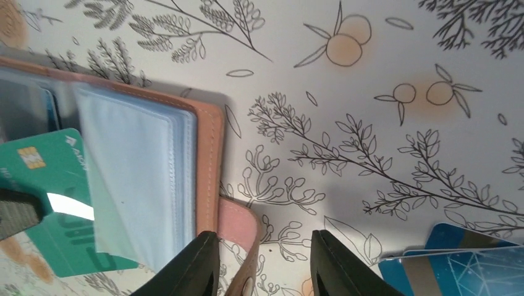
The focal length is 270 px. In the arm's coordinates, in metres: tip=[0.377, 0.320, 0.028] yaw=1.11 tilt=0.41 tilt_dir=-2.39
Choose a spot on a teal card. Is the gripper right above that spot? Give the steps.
Teal card: pixel (42, 163)
Going straight down, the gripper lands at: (284, 220)
Error right in the image ≈ -0.118 m
Error up in the image ≈ 0.019 m
Image right, in the arm's axes = (cos(yaw), sin(yaw)) = (cos(1.11), sin(1.11)) = (0.445, 0.896)
Image up, in the arm's axes = (-sin(yaw), cos(yaw)) = (-0.896, 0.445)
Move = error right × image right + error up × image up = -0.118 × (0.445, 0.896) + 0.019 × (-0.896, 0.445) = (-0.070, -0.097) m
Goal = tip + move = (0.377, 0.320) + (-0.070, -0.097) = (0.307, 0.223) m
Distance to move = √((-0.070)² + (-0.097)²) = 0.120 m
Lined up (within 0.02 m)? 0.120 ≥ 0.02, so no
